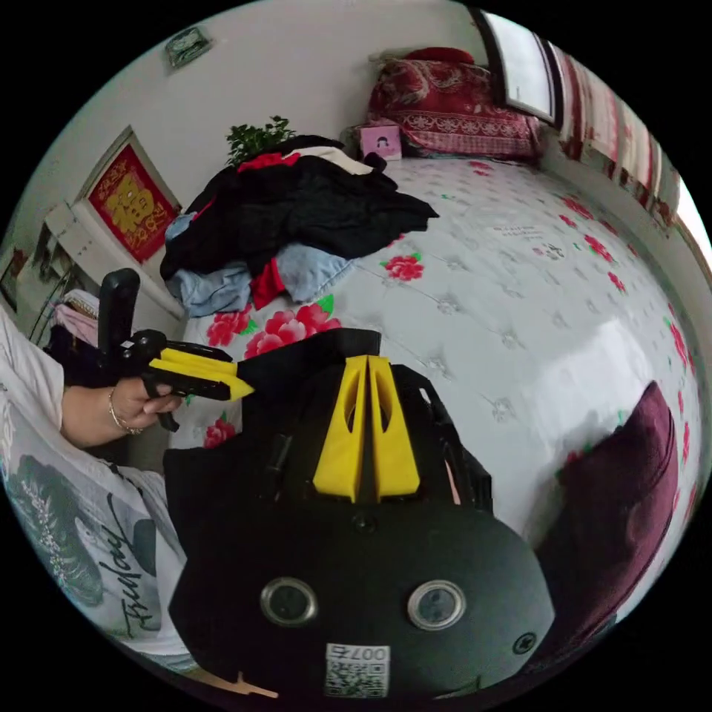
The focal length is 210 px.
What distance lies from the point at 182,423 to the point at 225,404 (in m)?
0.15

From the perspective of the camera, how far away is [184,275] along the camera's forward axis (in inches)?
21.61

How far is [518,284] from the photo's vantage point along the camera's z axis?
0.40 metres

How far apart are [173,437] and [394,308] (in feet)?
2.02

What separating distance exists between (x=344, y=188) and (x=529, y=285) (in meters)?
0.59

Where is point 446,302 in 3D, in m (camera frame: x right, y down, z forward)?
(0.196, -0.130, 0.407)

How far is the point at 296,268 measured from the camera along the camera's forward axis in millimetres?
451

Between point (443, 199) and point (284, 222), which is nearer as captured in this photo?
point (284, 222)

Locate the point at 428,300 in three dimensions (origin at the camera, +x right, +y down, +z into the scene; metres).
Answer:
(0.159, -0.136, 0.418)

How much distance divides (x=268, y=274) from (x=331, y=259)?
0.534 ft

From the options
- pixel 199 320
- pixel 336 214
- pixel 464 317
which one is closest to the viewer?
pixel 464 317

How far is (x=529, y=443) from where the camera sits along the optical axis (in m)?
0.26

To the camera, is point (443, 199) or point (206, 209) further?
point (443, 199)

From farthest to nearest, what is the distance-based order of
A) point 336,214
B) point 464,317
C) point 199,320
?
point 199,320, point 336,214, point 464,317

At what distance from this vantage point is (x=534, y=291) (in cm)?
37.9

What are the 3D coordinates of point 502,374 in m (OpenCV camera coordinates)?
(0.266, 0.020, 0.319)

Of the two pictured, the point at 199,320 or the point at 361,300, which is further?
the point at 199,320

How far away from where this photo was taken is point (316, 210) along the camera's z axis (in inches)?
17.21

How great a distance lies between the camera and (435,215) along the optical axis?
56.5 cm

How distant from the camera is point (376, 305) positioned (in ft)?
1.43

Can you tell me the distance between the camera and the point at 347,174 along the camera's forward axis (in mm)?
549

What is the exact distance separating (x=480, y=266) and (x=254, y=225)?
56.8 cm

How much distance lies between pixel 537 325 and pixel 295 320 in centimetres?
54.1
